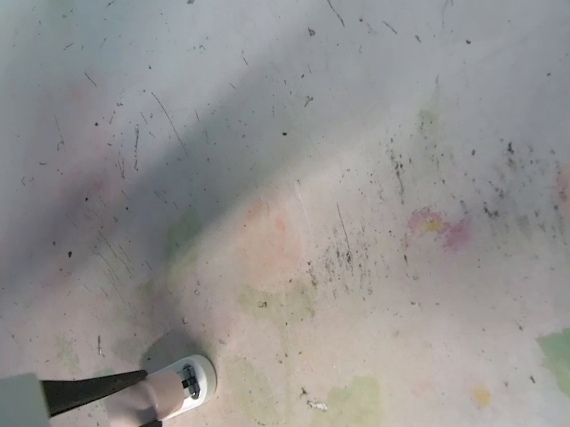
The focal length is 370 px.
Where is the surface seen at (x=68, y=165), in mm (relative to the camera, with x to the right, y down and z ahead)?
(-156, -30, 314)

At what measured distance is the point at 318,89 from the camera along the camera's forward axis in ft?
0.634

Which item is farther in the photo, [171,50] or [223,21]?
[171,50]

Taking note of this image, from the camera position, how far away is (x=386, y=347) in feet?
0.537

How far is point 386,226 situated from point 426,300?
3.7 centimetres

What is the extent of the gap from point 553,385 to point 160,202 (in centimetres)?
23.4

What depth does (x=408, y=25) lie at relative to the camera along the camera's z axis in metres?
0.168

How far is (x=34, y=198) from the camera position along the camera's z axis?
33.8 cm

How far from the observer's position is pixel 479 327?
0.462ft

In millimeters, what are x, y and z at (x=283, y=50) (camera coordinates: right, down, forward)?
(2, -80, 207)

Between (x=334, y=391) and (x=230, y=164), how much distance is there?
0.130 meters

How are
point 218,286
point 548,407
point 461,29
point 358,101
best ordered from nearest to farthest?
1. point 548,407
2. point 461,29
3. point 358,101
4. point 218,286

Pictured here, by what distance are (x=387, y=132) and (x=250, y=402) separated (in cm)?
15.5

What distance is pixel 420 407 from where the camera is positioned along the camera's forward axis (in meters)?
0.153

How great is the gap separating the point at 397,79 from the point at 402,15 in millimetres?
27

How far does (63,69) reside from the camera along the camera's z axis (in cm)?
32.1

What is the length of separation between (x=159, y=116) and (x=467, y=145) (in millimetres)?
192

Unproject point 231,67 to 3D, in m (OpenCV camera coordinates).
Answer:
(-0.027, -0.076, 0.227)

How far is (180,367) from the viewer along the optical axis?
0.218 m

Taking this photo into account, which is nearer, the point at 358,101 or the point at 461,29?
the point at 461,29

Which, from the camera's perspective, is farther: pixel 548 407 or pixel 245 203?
pixel 245 203

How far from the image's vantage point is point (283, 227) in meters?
0.201

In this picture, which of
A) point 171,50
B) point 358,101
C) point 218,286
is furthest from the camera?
point 171,50
